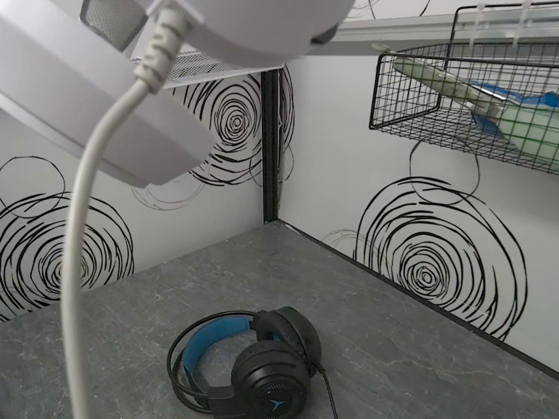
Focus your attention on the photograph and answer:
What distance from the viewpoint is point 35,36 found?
84 millimetres

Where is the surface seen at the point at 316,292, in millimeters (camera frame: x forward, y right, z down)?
(731, 65, 153)

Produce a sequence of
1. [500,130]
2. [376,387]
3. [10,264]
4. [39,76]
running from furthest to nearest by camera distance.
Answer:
1. [10,264]
2. [376,387]
3. [500,130]
4. [39,76]

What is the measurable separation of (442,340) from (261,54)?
24.97 inches

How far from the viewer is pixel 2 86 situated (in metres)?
0.090

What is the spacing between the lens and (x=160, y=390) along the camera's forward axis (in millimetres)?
508

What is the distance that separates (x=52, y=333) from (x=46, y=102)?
658mm

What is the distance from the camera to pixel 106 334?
600 mm

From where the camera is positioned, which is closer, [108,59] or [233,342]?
[108,59]

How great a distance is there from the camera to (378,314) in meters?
0.681

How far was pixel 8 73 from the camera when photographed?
8.8 cm

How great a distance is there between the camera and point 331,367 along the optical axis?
56.9cm

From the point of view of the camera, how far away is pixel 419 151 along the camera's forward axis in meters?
0.725

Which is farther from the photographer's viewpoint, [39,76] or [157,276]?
[157,276]

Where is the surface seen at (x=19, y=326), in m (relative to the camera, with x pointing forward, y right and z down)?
(0.606, -0.485, 0.203)

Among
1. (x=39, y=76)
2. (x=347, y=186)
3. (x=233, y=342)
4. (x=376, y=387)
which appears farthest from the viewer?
(x=347, y=186)

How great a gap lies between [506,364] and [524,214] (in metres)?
0.207

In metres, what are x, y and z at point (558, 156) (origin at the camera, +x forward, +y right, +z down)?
(0.400, 0.249, -0.042)

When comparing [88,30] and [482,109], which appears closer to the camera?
[88,30]

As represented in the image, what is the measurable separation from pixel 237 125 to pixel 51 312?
0.576m

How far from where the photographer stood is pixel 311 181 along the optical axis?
3.117 ft

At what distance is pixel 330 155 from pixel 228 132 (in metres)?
0.245

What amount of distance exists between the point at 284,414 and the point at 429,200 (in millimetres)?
453
